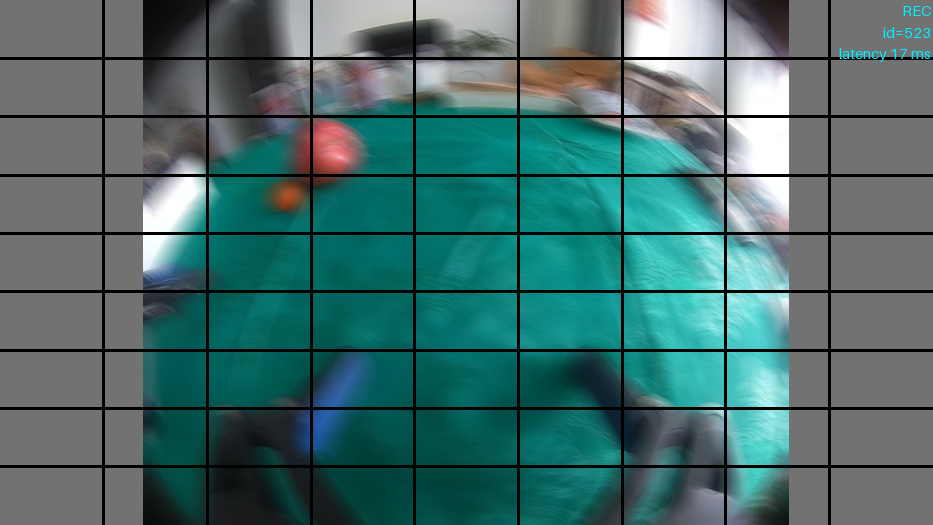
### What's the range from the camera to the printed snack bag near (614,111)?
Roughly 28.9 cm.

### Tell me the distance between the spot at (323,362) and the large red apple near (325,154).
16.5 cm or so.

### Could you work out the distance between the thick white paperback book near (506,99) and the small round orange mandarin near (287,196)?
34.9 cm

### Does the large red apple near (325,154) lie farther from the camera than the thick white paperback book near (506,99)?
No

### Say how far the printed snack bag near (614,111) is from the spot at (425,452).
Estimated: 47.6 cm.

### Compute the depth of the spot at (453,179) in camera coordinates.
Its depth is about 20.1 cm.

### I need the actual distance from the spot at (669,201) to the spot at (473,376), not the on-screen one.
27.0 cm

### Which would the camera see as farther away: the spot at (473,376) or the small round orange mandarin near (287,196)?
Looks like the small round orange mandarin near (287,196).

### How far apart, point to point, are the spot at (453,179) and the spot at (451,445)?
Around 19.1 cm, point to point.

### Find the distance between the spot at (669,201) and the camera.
Around 19.9 cm.

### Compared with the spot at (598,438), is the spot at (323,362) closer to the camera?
No

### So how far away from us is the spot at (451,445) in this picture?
I'd say 8.9 cm.

